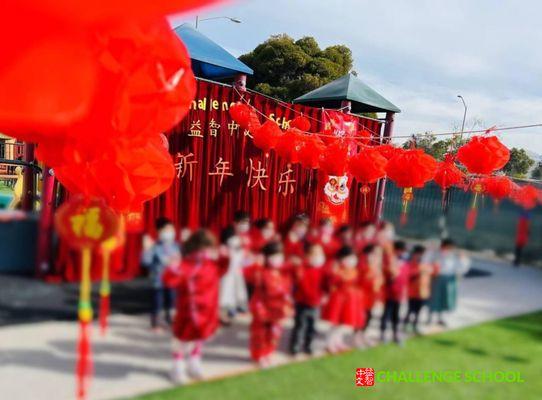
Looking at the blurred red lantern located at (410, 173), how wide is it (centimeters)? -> About 21.8 cm.
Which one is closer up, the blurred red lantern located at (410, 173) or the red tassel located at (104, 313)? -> The red tassel.
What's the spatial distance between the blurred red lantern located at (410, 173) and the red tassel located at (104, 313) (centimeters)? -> About 171.9 cm.
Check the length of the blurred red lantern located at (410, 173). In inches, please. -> About 13.7 in.
